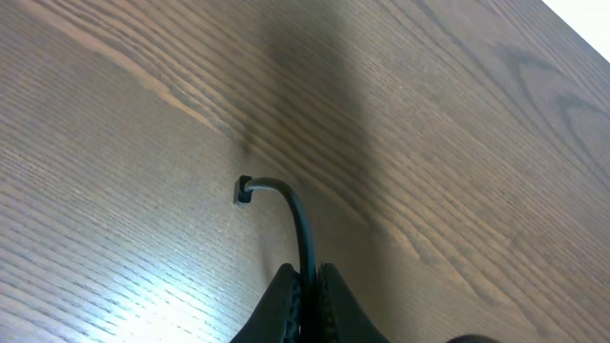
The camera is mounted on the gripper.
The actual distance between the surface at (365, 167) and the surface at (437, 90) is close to 11.7 cm.
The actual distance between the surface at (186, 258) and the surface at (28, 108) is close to 15.3 cm.
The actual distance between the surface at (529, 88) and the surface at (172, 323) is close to 43.1 cm.
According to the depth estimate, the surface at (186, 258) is 23.4 cm from the camera.
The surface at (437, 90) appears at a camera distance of 31.5 cm.
